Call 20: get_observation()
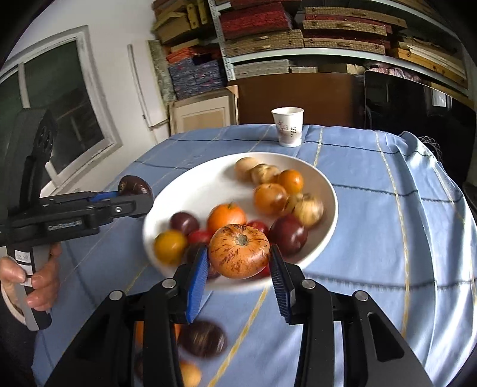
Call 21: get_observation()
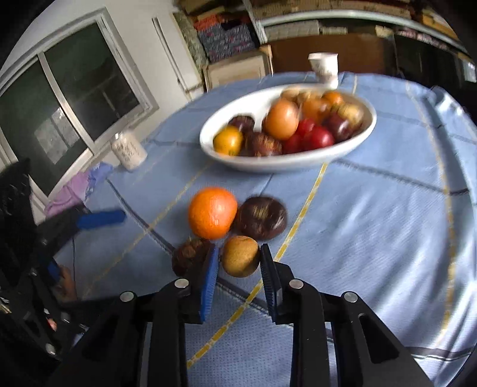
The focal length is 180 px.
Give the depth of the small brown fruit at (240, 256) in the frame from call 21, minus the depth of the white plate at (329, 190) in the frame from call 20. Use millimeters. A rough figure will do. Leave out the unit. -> -100
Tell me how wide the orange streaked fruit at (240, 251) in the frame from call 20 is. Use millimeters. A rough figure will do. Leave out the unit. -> 39
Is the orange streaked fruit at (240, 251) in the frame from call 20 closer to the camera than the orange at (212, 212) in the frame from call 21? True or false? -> true
